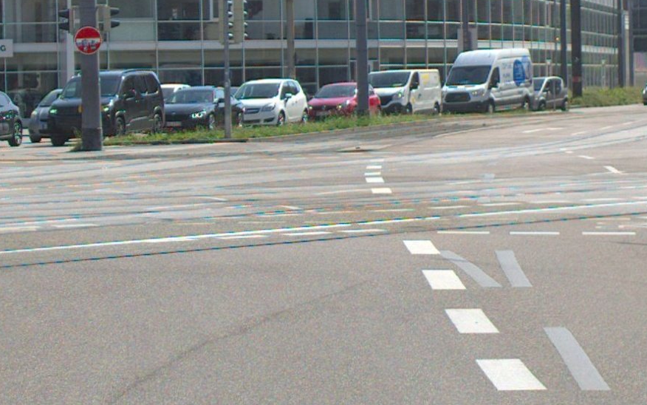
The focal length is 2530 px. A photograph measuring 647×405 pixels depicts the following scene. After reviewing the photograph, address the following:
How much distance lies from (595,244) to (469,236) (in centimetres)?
144

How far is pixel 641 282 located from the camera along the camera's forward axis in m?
19.2

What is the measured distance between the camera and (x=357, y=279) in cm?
1946

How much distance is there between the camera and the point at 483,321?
1660 centimetres

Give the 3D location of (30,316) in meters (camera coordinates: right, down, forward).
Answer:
(-1.96, 0.76, 16.90)

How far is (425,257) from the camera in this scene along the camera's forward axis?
21.4 metres

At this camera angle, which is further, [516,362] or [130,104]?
[130,104]

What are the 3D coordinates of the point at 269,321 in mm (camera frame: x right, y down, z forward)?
(-358, 770, 16580)

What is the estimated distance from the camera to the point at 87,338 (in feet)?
50.9

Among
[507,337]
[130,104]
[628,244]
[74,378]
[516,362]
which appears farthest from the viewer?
[130,104]

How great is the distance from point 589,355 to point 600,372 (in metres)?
0.92

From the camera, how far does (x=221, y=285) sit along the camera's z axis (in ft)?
62.3

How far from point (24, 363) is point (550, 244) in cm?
932

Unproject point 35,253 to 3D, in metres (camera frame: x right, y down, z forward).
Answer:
(-2.49, 0.45, 21.92)

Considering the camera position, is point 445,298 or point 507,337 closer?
point 507,337

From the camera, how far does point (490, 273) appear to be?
19.9 meters

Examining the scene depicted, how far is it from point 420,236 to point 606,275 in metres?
3.97

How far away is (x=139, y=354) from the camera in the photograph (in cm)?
1468

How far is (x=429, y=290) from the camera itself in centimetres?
1870

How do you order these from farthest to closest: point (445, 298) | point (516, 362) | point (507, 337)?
point (445, 298) > point (507, 337) > point (516, 362)

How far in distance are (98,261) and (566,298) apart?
450cm

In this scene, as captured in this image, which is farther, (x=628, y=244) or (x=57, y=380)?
(x=628, y=244)

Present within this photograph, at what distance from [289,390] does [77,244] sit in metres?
10.4
